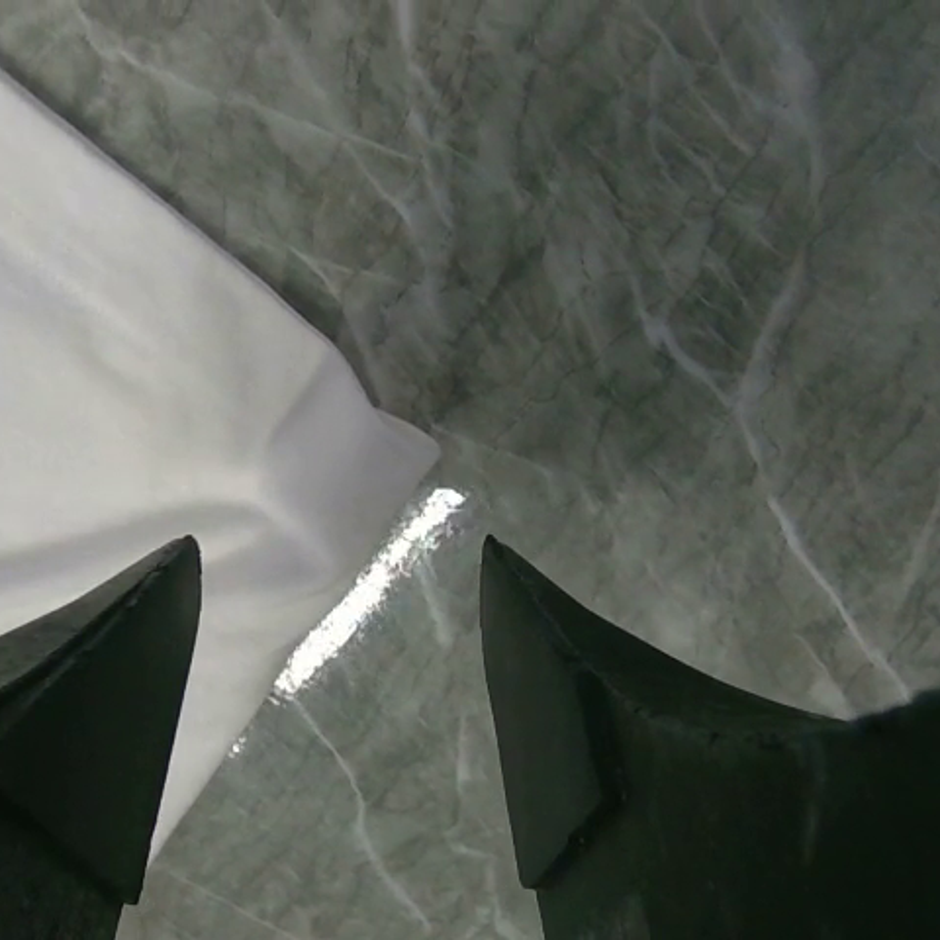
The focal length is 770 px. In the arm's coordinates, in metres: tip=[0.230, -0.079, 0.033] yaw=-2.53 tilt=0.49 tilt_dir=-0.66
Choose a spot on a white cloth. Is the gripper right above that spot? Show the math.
White cloth: at (2, 380)
Spot straight below the gripper: (359, 503)
Error right in the image ~ -0.081 m
Error up in the image ~ 0.025 m
Image right, in the arm's axes = (cos(yaw), sin(yaw)) = (cos(-2.53), sin(-2.53)) = (-0.819, -0.574)
Image up, in the arm's axes = (-sin(yaw), cos(yaw)) = (0.574, -0.819)
Move = error right * image right + error up * image up = -0.081 * (-0.819, -0.574) + 0.025 * (0.574, -0.819) = (0.081, 0.026) m
Target = tip + move = (0.230, -0.079) + (0.081, 0.026) = (0.311, -0.053) m
Length of the move = sqrt(0.081**2 + 0.026**2) = 0.085 m
Lined up (within 0.02 m)? 0.085 >= 0.02, so no
